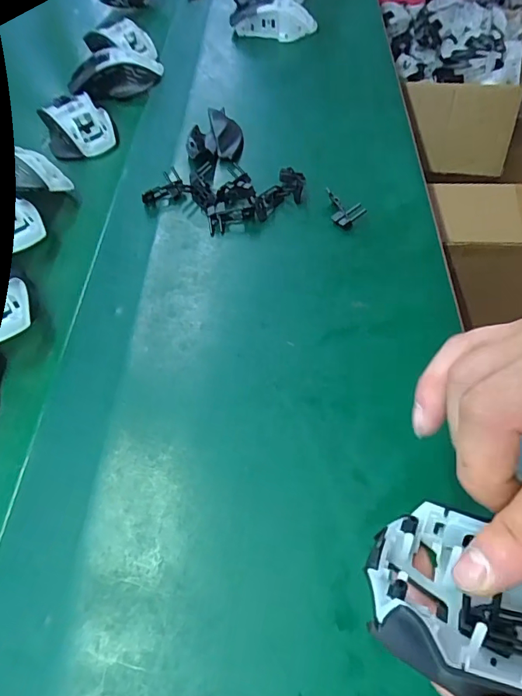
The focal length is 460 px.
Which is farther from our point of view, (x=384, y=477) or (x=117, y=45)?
(x=117, y=45)

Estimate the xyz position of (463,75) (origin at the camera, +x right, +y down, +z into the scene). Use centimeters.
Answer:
(45.1, -60.6, 103.3)

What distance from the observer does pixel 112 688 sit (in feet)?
0.756

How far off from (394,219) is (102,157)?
0.314 m

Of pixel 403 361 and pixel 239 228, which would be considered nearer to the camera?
pixel 403 361

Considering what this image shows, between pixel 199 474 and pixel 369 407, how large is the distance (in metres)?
0.119

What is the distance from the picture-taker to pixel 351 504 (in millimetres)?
278

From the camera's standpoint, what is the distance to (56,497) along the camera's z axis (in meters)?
0.287

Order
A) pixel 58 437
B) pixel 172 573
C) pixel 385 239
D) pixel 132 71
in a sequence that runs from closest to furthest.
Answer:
1. pixel 172 573
2. pixel 58 437
3. pixel 385 239
4. pixel 132 71

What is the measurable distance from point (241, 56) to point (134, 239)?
33.7cm

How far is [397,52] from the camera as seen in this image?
3.615ft

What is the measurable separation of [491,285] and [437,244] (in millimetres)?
239

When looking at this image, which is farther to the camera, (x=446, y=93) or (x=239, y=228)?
(x=446, y=93)

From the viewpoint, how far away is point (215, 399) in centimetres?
32.3

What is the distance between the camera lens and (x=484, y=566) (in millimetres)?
160

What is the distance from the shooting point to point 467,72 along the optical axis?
3.367 ft

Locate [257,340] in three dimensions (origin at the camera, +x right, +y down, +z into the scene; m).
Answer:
(-0.002, -0.006, 0.349)

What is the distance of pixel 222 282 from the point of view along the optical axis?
38.0cm

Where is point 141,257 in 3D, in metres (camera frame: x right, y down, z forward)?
(-0.103, -0.079, 0.403)

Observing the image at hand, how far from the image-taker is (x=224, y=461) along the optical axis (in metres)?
0.297

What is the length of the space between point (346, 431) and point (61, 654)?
200 mm

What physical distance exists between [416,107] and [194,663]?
1.264 m

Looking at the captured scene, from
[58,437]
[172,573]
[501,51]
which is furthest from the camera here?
[501,51]
